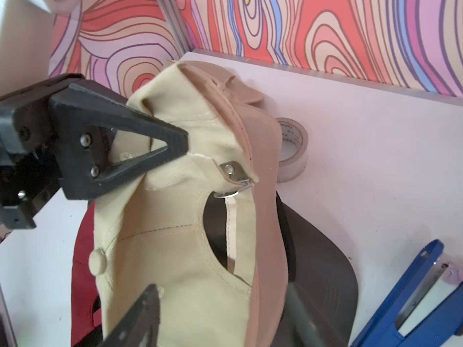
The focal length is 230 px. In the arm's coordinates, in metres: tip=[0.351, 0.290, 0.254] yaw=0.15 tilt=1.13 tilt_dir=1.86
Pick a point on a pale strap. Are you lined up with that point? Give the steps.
Pale strap: at (230, 231)
Spot straight below the gripper: (279, 332)
Error right in the picture ≈ -0.016 m
Error up in the picture ≈ 0.055 m
Picture right, in the arm's axes = (cos(yaw), sin(yaw)) = (cos(0.15), sin(0.15)) = (0.989, 0.149)
Picture up, in the arm's axes = (-sin(yaw), cos(yaw)) = (-0.149, 0.989)
Move = error right × picture right + error up × picture up = -0.016 × (0.989, 0.149) + 0.055 × (-0.149, 0.989) = (-0.024, 0.052) m
Goal = tip + move = (0.351, 0.290) + (-0.024, 0.052) = (0.327, 0.342) m
Distance to move = √((-0.024)² + 0.052²) = 0.057 m
Lined up (within 0.02 m)? 0.057 ≥ 0.02, so no
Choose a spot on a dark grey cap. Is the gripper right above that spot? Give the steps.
Dark grey cap: at (321, 256)
Spot straight below the gripper: (279, 332)
Error right in the picture ≈ 0.063 m
Error up in the picture ≈ 0.070 m
Picture right, in the arm's axes = (cos(yaw), sin(yaw)) = (cos(0.15), sin(0.15)) = (0.989, 0.149)
Picture up, in the arm's axes = (-sin(yaw), cos(yaw)) = (-0.149, 0.989)
Move = error right × picture right + error up × picture up = 0.063 × (0.989, 0.149) + 0.070 × (-0.149, 0.989) = (0.052, 0.079) m
Goal = tip + move = (0.351, 0.290) + (0.052, 0.079) = (0.403, 0.369) m
Distance to move = √(0.052² + 0.079²) = 0.095 m
Lined up (within 0.02 m)? 0.095 ≥ 0.02, so no
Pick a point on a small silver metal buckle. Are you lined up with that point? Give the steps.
Small silver metal buckle: at (233, 173)
Spot straight below the gripper: (279, 332)
Error right in the picture ≈ -0.002 m
Error up in the picture ≈ 0.075 m
Picture right, in the arm's axes = (cos(yaw), sin(yaw)) = (cos(0.15), sin(0.15)) = (0.989, 0.149)
Picture up, in the arm's axes = (-sin(yaw), cos(yaw)) = (-0.149, 0.989)
Move = error right × picture right + error up × picture up = -0.002 × (0.989, 0.149) + 0.075 × (-0.149, 0.989) = (-0.013, 0.074) m
Goal = tip + move = (0.351, 0.290) + (-0.013, 0.074) = (0.338, 0.364) m
Distance to move = √((-0.013)² + 0.074²) = 0.075 m
Lined up (within 0.02 m)? 0.075 ≥ 0.02, so no
